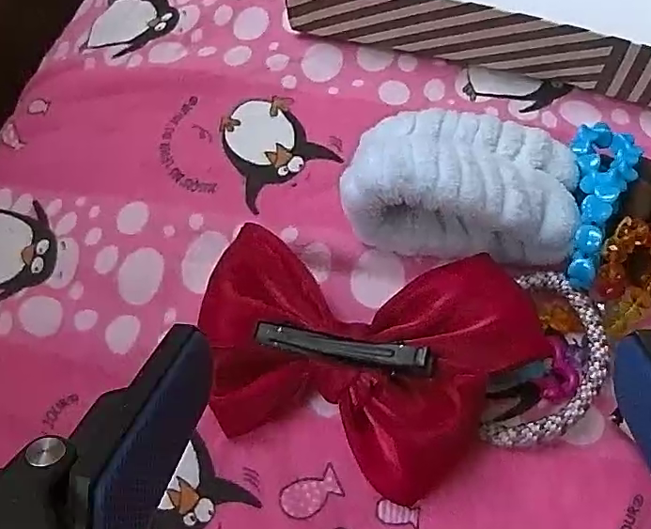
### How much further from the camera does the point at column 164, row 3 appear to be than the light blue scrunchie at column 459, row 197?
By about 96 millimetres.

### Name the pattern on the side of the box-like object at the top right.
dark brown and lighter diagonal stripes

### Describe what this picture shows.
A red bow hair clip, a fluffy light blue band and several beaded bands lie on pink penguin-print fabric, with gripper jaws at the lower edges and part of a striped box-like object at the top right.

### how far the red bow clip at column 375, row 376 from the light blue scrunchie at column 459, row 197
Close to 60 millimetres.

